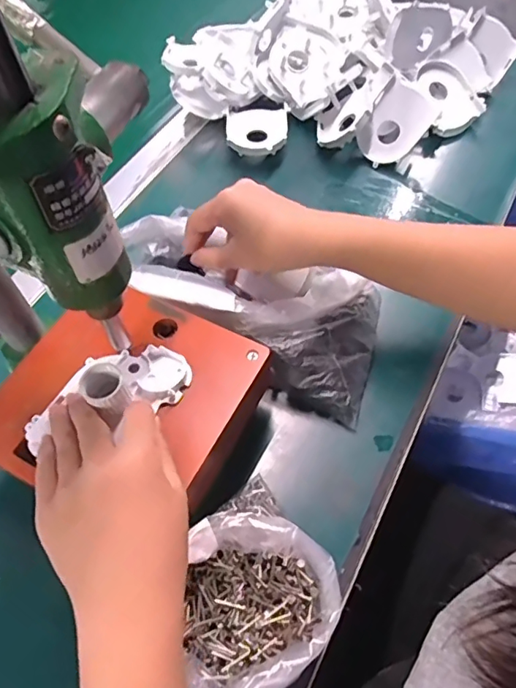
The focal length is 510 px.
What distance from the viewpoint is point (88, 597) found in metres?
0.24

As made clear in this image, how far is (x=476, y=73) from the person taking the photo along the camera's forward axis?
582mm

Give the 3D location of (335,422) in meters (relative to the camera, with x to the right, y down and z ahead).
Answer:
(0.061, 0.061, 0.402)

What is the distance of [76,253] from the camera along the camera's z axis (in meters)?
0.23

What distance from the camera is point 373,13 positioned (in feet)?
1.94

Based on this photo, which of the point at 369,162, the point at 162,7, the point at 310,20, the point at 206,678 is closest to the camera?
the point at 206,678

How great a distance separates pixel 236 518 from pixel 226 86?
1.475 ft

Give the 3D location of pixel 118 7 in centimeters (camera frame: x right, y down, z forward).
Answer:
(-22.4, -53.8, 82.1)

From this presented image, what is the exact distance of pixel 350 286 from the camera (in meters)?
0.42

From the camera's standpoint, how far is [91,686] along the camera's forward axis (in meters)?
0.23

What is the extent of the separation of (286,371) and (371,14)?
0.46 metres

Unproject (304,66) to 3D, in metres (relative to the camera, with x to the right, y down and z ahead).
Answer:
(0.052, -0.310, 0.574)

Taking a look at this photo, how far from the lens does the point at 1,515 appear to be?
376mm

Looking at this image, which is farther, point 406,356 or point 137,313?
point 406,356

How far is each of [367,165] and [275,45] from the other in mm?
171

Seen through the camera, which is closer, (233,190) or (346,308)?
(233,190)

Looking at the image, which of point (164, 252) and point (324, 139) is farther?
point (324, 139)

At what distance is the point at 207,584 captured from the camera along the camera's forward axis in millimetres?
321

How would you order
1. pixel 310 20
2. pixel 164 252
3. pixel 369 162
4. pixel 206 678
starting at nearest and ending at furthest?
pixel 206 678 < pixel 164 252 < pixel 369 162 < pixel 310 20

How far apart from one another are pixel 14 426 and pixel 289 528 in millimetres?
190

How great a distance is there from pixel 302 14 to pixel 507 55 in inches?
9.95

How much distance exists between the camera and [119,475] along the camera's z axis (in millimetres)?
253

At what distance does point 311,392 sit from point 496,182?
1.067 feet
